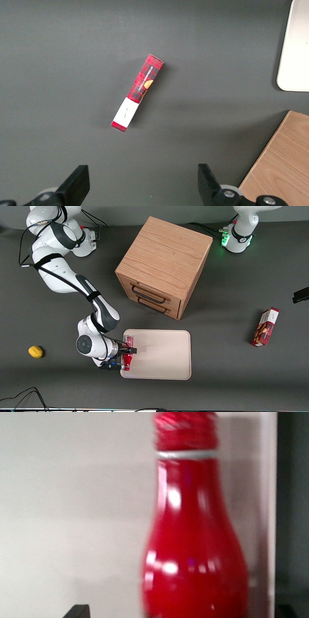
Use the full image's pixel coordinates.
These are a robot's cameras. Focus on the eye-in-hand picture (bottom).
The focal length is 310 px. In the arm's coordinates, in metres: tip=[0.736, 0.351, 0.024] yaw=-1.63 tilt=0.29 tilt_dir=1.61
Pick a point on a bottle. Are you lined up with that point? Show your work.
Bottle: pixel (195, 576)
Spot straight below the gripper: (179, 610)
Offset right in the image ≈ 0.012 m
Offset up in the image ≈ 0.023 m
Image right, in the arm's axes = (cos(yaw), sin(yaw)) = (cos(-1.63), sin(-1.63)) = (-0.059, -0.998)
Image up, in the arm's axes = (-sin(yaw), cos(yaw)) = (0.998, -0.059)
Move = offset right * image right + offset up * image up = 0.012 * (-0.059, -0.998) + 0.023 * (0.998, -0.059) = (0.022, -0.013) m
New position = tip + move = (0.736, 0.351) + (0.022, -0.013) = (0.758, 0.338) m
Length of the move = sqrt(0.022^2 + (-0.013)^2) = 0.026 m
Lined up (within 0.02 m)? 0.026 >= 0.02, so no
